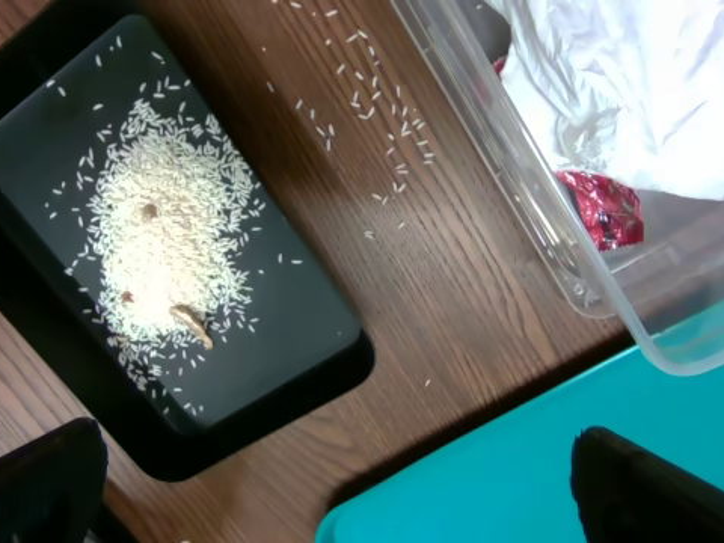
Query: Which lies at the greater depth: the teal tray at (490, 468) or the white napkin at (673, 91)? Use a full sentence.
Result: Comparing the white napkin at (673, 91) and the teal tray at (490, 468), the more distant object is the teal tray.
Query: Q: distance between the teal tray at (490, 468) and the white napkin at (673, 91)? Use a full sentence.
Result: Taking depth into account, the teal tray at (490, 468) and the white napkin at (673, 91) are 272 millimetres apart.
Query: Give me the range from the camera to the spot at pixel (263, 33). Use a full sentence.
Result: Along the camera's viewing axis, the spot at pixel (263, 33) is 283 millimetres out.
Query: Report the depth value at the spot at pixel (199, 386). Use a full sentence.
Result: Seen from the camera, the spot at pixel (199, 386) lies at a depth of 351 millimetres.
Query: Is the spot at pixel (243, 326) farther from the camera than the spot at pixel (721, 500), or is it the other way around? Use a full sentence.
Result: Ranking the spot at pixel (243, 326) and the spot at pixel (721, 500) by depth, the farther comes out as the spot at pixel (243, 326).
